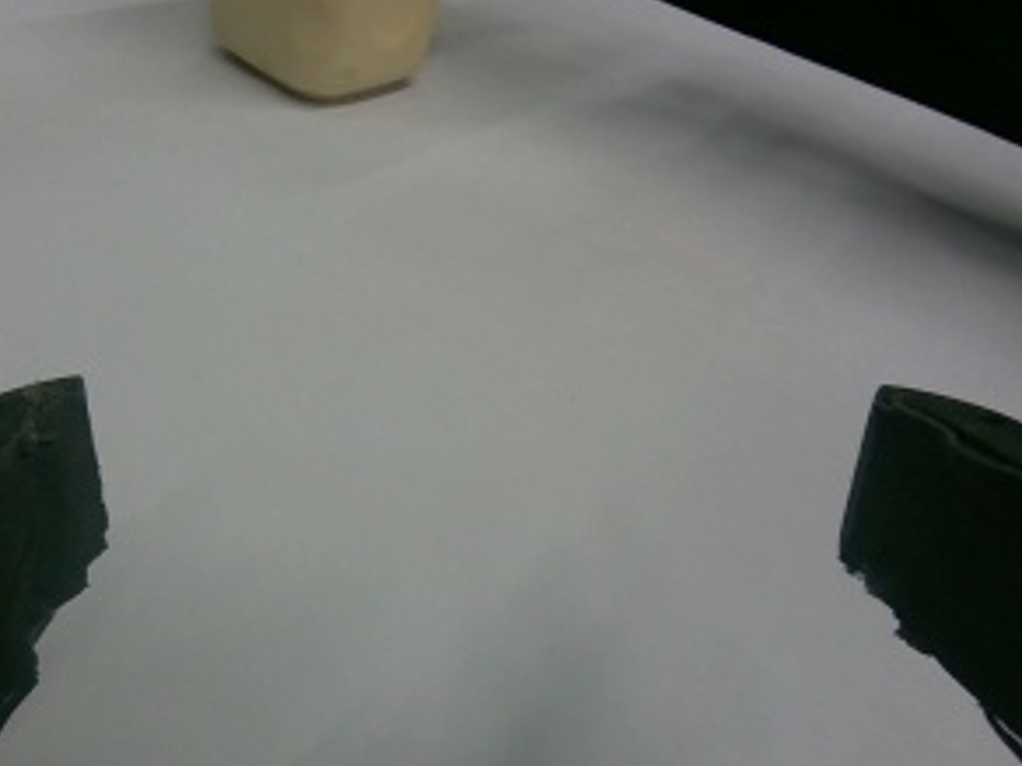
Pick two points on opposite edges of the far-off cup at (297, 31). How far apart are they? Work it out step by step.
Real span ≈ 9.7 cm
Opposite edges: (215, 31), (432, 31)
Apparent span = 432 − 215 = 217 px
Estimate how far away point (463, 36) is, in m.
0.434
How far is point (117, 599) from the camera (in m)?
0.152
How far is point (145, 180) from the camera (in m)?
0.265
